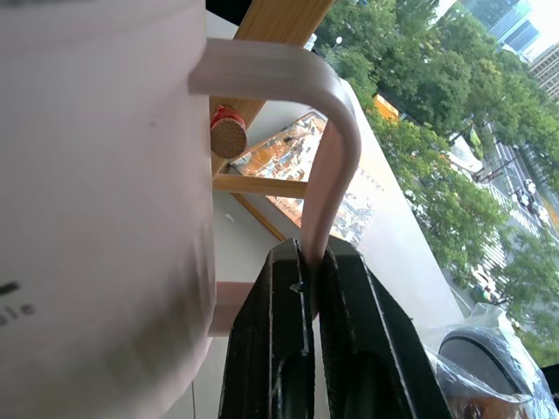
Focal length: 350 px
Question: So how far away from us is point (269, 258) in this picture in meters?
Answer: 0.080

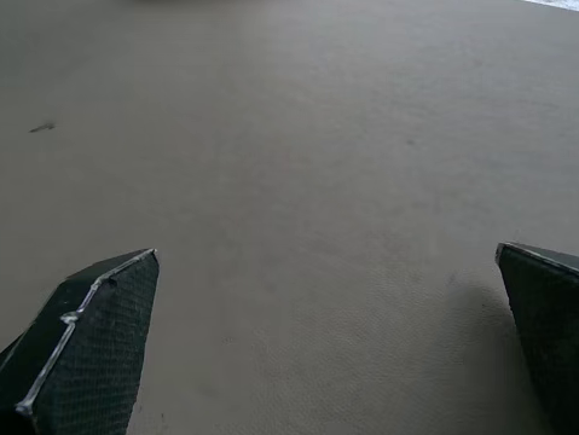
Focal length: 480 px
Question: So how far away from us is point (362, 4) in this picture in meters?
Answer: 0.211

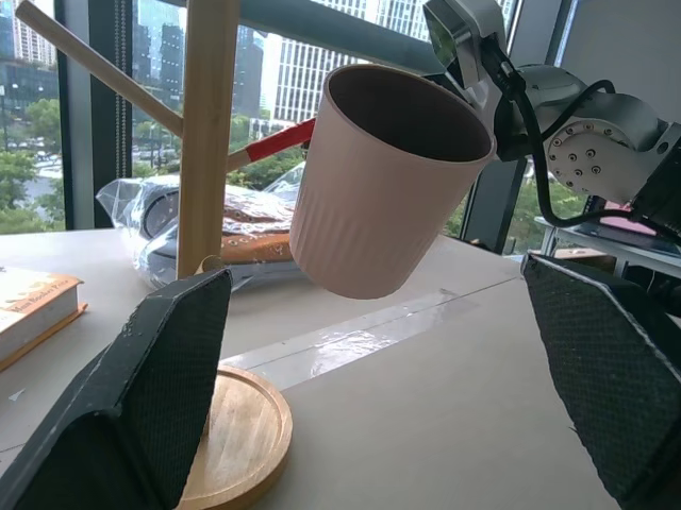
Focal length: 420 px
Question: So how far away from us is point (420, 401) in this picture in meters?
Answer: 0.330

